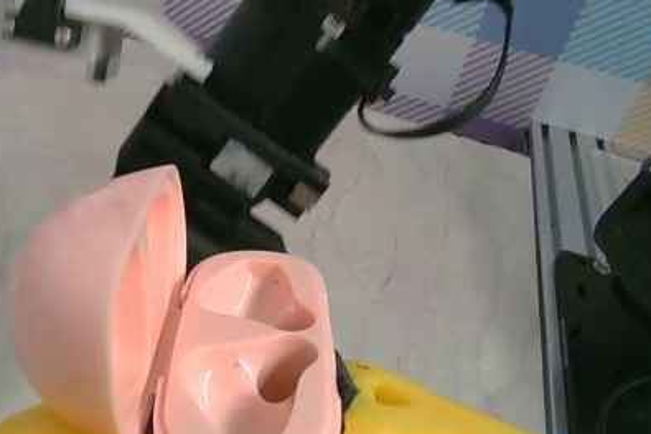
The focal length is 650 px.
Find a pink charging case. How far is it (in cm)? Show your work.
Location: (244, 415)
Edges: (20, 360), (333, 360)
Size in pixels = 333 - 20 = 313 px
Physical size ~ 3.5 cm
Distance from the camera = focal length * physical size / size in pixels = 650 * 3.5 / 313 = 7.3 cm
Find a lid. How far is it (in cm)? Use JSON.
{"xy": [99, 304], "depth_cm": 6.4}
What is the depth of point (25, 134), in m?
0.572
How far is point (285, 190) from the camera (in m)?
0.218
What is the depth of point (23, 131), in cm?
57.6
